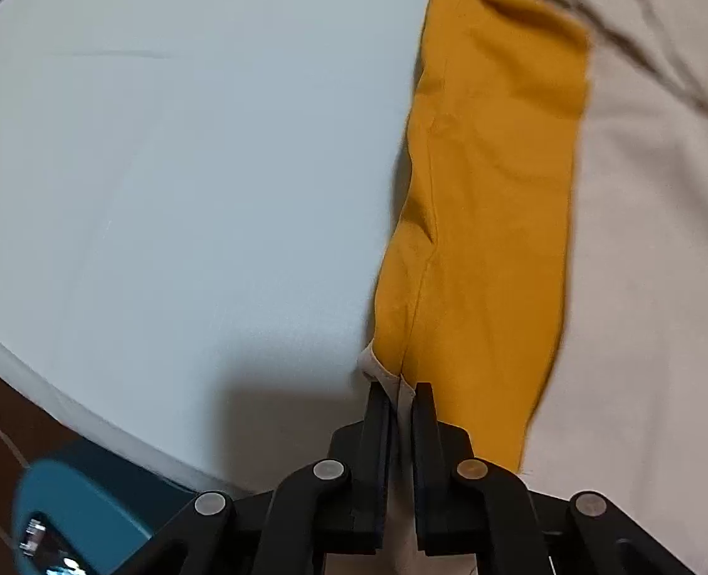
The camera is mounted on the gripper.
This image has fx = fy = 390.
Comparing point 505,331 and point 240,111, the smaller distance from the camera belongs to point 505,331.
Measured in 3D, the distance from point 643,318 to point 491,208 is 11.9 cm.
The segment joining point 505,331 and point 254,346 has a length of 11.0 cm.
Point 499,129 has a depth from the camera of 17.8 cm.
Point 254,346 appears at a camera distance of 16.6 cm.
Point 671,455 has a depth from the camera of 16.0 cm.
